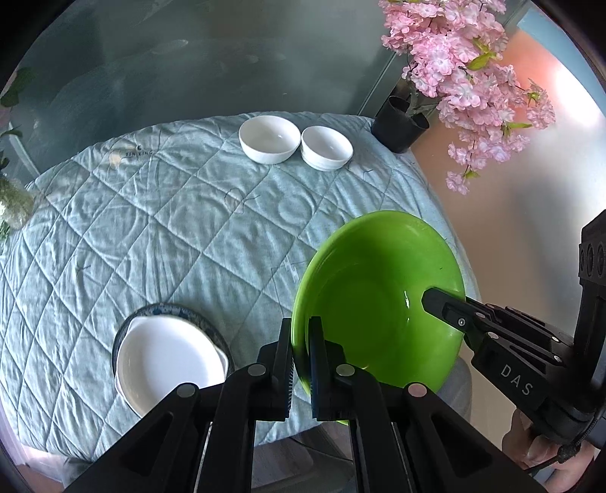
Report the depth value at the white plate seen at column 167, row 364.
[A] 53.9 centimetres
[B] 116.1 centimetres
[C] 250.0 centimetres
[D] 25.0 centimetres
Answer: D
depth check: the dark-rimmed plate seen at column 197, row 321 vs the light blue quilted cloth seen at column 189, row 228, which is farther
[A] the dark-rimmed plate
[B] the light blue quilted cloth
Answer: B
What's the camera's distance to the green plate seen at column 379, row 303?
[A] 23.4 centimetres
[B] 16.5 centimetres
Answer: B
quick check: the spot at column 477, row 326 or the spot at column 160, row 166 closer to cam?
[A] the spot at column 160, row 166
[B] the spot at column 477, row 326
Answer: B
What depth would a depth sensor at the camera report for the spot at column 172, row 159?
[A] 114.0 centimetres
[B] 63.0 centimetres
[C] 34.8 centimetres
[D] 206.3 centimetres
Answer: C
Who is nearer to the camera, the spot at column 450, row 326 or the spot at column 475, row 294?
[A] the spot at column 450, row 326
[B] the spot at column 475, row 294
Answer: A
